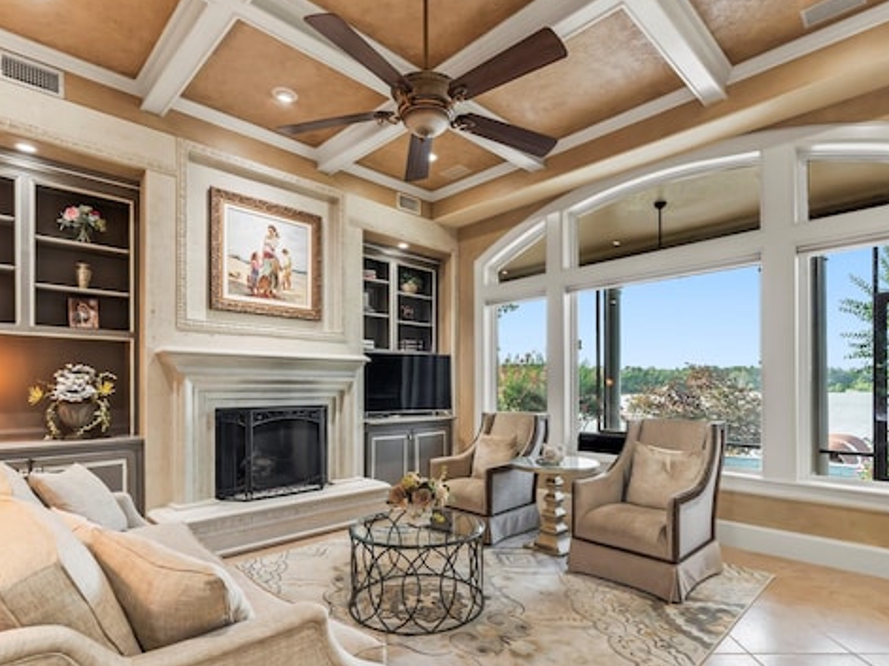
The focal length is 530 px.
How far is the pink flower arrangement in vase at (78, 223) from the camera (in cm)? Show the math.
Endpoints: (56, 222), (106, 222)
Real span ≈ 37.4 cm
Span in pixels = 106 − 56 = 50 px
Depth = focal length × real span ÷ span in pixels = 530 × 37.4 ÷ 50 = 396.4 cm
